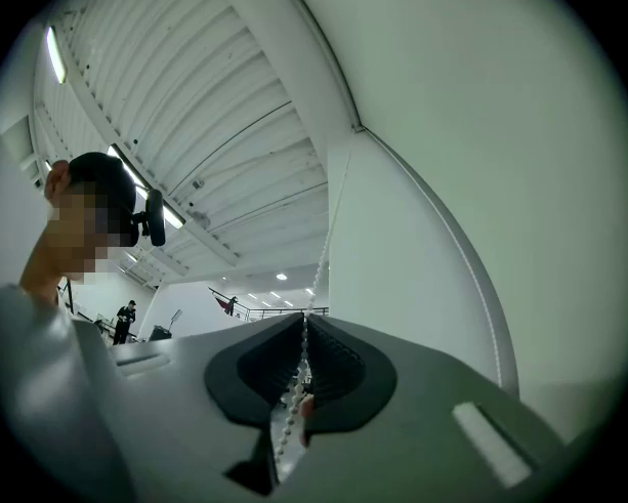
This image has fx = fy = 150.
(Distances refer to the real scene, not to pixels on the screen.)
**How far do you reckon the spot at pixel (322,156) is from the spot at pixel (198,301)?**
around 5.201 metres

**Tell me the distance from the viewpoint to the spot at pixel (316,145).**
around 0.862 metres

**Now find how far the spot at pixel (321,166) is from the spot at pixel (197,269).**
around 3.027 metres

